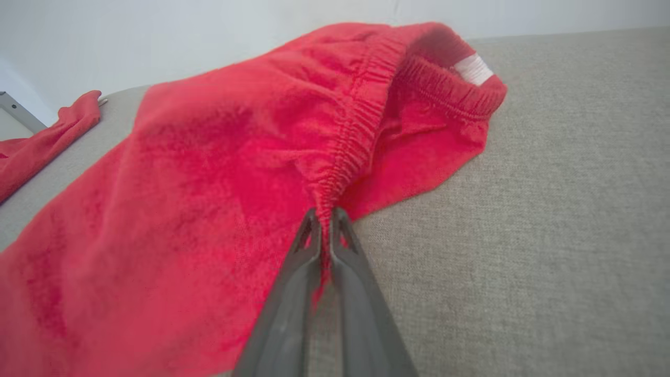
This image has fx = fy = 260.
Pixel 467,219 lies at roughly 12 cm from the camera.
In camera coordinates, pixel 171,110 has a depth of 11 cm.
The 3D distance between pixel 419,44 and pixel 185,231 comes to 14 cm.
Pixel 185,231 is at a depth of 12 cm.
